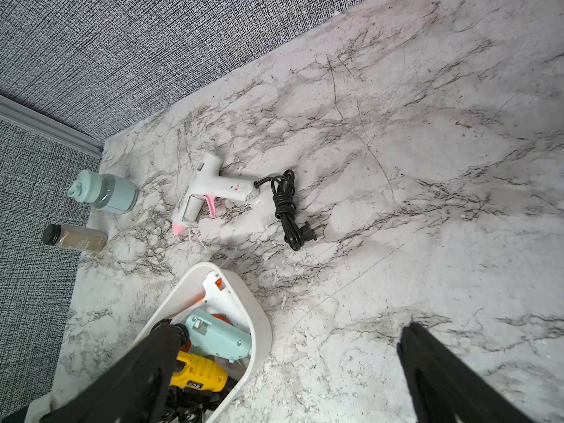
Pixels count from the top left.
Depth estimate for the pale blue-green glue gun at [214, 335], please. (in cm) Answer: 31.8 cm.
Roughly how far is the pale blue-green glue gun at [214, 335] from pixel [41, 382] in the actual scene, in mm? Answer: 600 mm.
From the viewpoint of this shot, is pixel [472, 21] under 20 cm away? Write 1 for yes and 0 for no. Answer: 0
